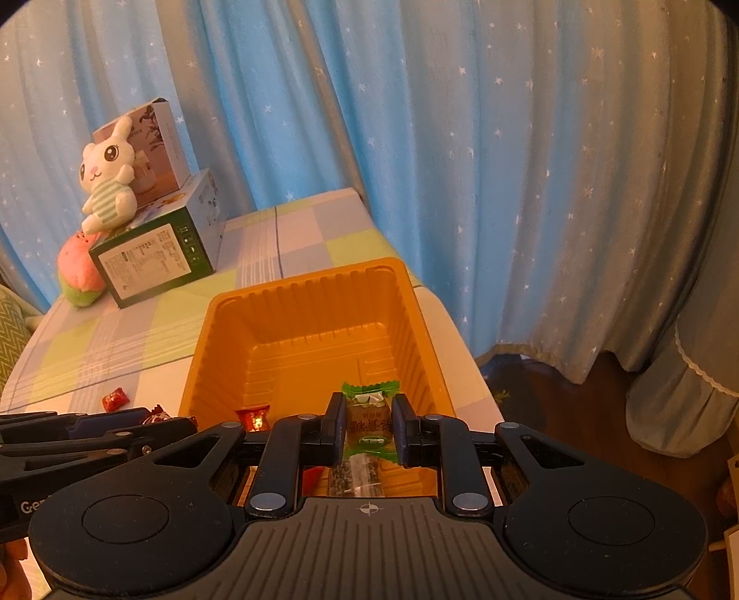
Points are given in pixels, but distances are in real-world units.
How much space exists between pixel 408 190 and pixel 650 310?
891mm

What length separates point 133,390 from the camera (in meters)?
0.36

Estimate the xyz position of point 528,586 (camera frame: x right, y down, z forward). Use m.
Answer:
(0.023, 0.039, 0.035)

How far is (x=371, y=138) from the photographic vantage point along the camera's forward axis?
0.68m

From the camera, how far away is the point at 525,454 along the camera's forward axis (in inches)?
2.80

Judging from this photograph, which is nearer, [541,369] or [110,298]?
[110,298]

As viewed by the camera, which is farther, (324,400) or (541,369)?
(541,369)

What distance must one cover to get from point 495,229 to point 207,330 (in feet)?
2.42

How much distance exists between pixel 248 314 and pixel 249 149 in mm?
513

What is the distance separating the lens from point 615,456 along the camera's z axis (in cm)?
85.9

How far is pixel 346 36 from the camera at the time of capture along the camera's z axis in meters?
0.52

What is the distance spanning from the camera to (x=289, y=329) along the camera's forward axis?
1.240 ft

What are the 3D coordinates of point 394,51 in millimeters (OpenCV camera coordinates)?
(52, -549, 550)

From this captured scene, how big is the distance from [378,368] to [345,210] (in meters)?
0.38

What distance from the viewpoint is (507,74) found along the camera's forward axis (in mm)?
551

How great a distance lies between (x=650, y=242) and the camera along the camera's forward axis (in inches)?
29.97

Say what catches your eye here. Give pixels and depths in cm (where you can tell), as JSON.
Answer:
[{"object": "clear seed pack", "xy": [357, 476]}, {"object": "green-wrapped candy", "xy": [369, 415], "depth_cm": 13.1}, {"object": "small red candy", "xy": [253, 419], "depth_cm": 28.5}]

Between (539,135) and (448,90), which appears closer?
(448,90)
